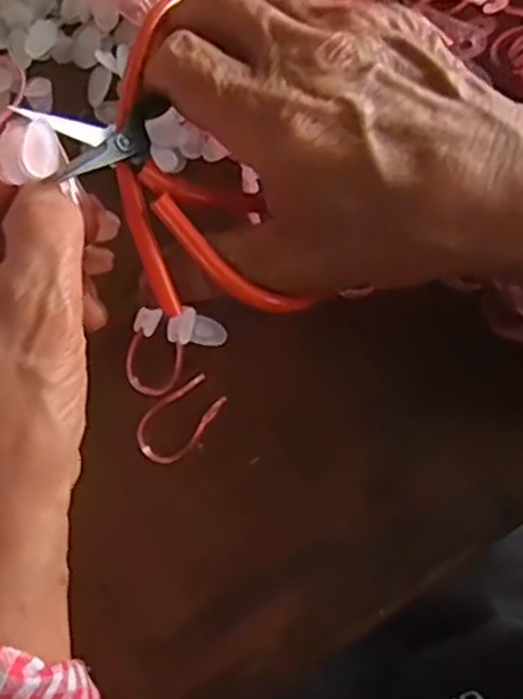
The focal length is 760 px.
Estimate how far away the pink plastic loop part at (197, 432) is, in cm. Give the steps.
Opposite edges: (157, 463), (226, 396)
Actual span ≈ 3.6 cm
Apparent span = √((226 − 157)² + (463 − 396)²) = 96 px
Depth = focal length × actual span / apparent span = 760 × 3.6 / 96 = 28.5 cm
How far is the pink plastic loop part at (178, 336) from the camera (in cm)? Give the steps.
Opposite edges: (130, 346), (222, 345)
Actual span ≈ 3.5 cm
Apparent span = √((222 − 130)² + (346 − 345)²) = 92 px
Depth = focal length × actual span / apparent span = 760 × 3.5 / 92 = 28.9 cm
